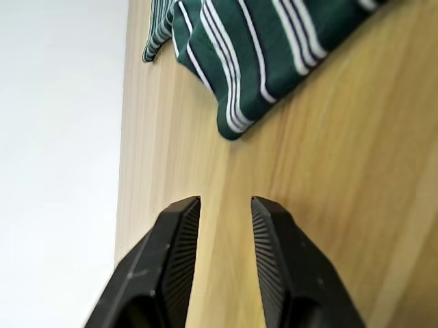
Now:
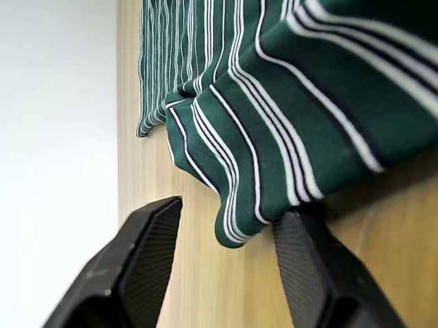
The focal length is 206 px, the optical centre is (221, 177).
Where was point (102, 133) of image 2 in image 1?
[116, 68]
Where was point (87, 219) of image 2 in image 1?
[96, 153]
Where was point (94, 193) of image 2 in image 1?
[104, 129]
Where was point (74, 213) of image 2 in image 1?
[84, 145]
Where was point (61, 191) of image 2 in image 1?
[73, 122]
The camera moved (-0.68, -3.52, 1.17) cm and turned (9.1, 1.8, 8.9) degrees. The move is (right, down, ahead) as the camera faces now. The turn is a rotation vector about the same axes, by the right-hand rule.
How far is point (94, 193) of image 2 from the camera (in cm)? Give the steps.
Match in image 1: (104, 129)
Lens distortion: small
Without the rotation = (104, 129) rotated by (-9.1, -1.8, -8.9) degrees = (94, 181)
Parallax in y = 181 - 193 = -12 px
Pixels from centre = 181 - 177 = 4 px
Depth = (focal length × move down - pixels from centre × move ahead) / parallax = (206 × (-3.52) - 4 × 1.17) / (-12) = (-725.12 - 4.68) / (-12) = -729.8 / (-12) = 60.8 cm
